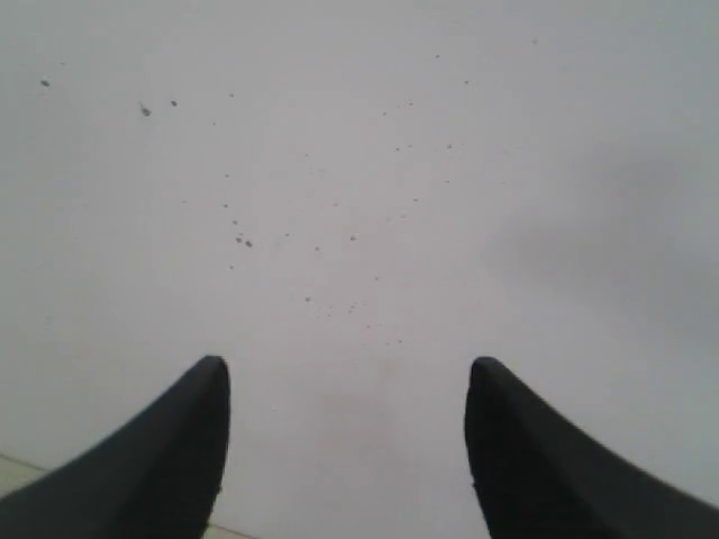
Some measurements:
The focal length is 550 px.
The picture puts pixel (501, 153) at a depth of 15.6in.
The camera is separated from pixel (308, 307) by 18.6in.
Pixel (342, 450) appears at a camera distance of 20.4in.
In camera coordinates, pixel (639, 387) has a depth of 17.4in.
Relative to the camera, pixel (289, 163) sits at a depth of 16.9in.
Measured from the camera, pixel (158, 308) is 19.6in away.
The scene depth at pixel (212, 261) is 18.6in.
